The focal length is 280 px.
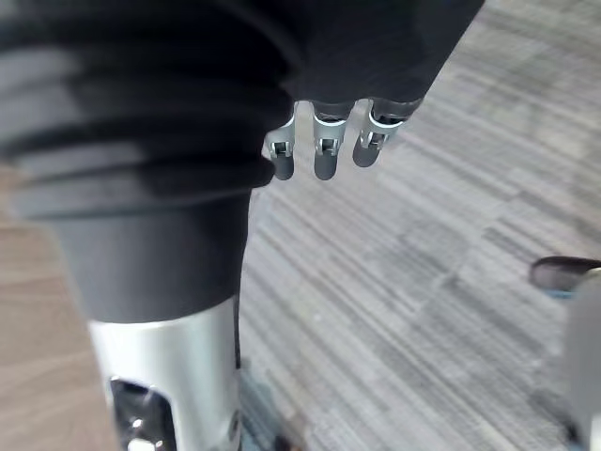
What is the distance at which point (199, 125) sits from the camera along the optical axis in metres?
0.049

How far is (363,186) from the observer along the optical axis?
0.656 metres

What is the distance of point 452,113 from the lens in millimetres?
545

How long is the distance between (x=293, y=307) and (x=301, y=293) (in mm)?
52

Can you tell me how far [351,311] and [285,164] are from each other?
22.66 inches

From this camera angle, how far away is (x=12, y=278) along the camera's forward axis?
0.780m

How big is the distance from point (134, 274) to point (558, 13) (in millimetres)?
710

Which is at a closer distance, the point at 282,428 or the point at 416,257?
the point at 416,257

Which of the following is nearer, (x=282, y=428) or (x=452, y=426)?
(x=452, y=426)

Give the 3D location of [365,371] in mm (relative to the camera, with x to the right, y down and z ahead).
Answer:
(171, 319, 674)

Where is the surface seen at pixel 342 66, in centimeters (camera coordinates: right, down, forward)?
(1.3, -4.4, 7.4)

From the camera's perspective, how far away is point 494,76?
0.503 m

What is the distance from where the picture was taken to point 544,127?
1.532 feet

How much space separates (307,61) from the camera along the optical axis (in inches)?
2.70

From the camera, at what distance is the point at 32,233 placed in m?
0.934

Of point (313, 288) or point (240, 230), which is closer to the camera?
point (240, 230)

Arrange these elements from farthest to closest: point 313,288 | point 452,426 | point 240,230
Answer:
point 313,288 > point 452,426 > point 240,230

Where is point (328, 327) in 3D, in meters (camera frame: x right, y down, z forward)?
(0.089, 0.232, 0.730)

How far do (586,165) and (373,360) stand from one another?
1.750 ft

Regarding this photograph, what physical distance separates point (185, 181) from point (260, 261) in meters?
0.817

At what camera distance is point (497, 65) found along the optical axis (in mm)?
499

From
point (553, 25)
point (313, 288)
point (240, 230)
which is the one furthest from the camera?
point (313, 288)

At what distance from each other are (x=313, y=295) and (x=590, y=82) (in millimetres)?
656
